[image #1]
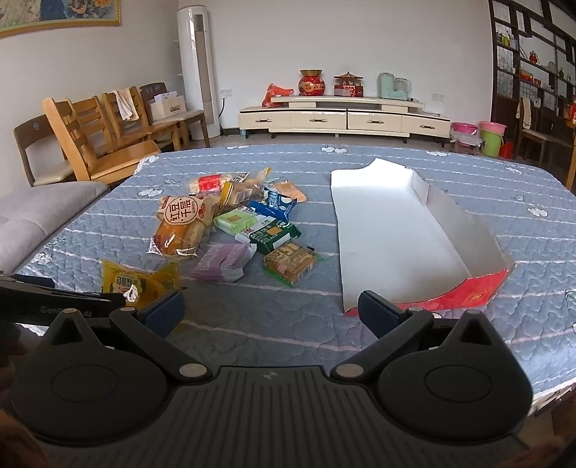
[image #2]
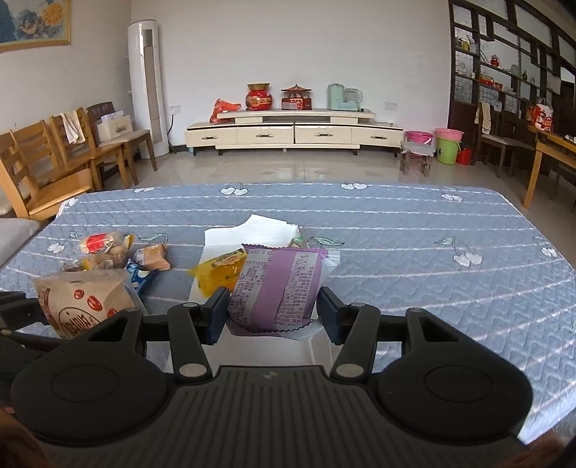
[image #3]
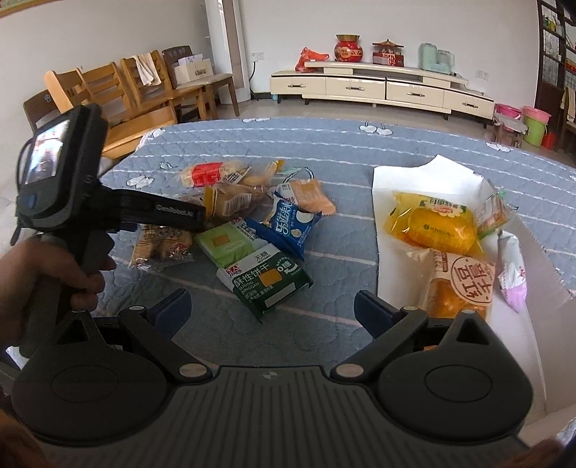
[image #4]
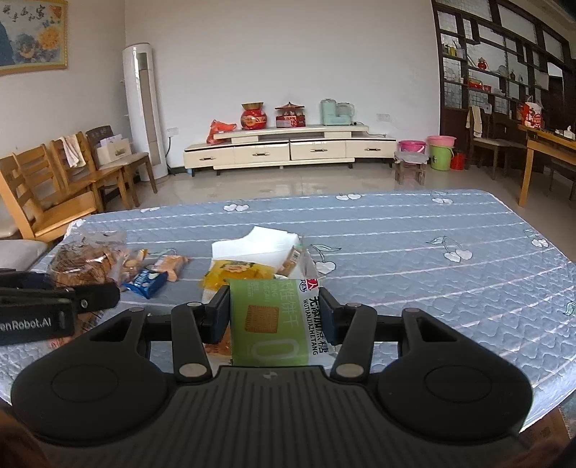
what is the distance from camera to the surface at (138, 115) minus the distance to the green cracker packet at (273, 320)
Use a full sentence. The extra depth of the surface at (138, 115) over the green cracker packet at (273, 320) is 2.12 m.
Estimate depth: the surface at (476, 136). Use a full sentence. Looking through the camera, the surface at (476, 136) is about 2.25 m away.
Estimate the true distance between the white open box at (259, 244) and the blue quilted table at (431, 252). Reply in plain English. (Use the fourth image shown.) Straight-line distance, the white open box at (259, 244) to the blue quilted table at (431, 252): 0.30 m.
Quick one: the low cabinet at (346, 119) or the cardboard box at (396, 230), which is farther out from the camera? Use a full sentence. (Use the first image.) When the cardboard box at (396, 230) and the low cabinet at (346, 119) are compared by camera distance, the farther is the low cabinet.
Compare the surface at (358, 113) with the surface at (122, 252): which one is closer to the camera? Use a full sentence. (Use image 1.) From the camera's viewpoint, the closer of the surface at (358, 113) and the surface at (122, 252) is the surface at (122, 252).
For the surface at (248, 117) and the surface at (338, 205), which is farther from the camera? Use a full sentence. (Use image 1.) Measured from the camera, the farther of the surface at (248, 117) and the surface at (338, 205) is the surface at (248, 117).
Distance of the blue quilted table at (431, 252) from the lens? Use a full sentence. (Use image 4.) The blue quilted table at (431, 252) appears at a camera distance of 0.42 m.
